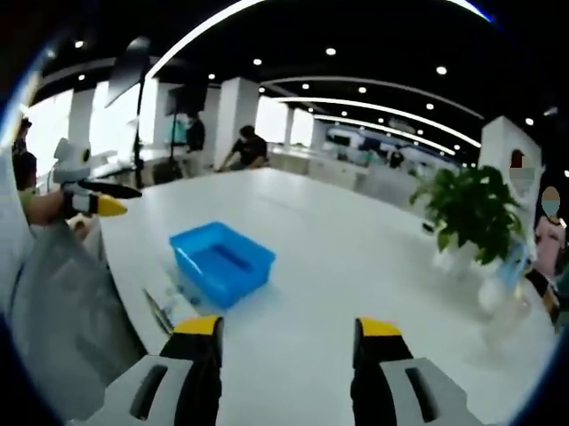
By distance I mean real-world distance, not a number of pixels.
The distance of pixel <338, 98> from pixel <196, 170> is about 391 centimetres.
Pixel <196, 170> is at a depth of 210 centimetres.
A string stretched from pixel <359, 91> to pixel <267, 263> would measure 451 centimetres.
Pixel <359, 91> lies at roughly 314 centimetres from the camera.
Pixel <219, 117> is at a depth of 323 centimetres.
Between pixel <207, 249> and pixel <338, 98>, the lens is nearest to pixel <207, 249>.
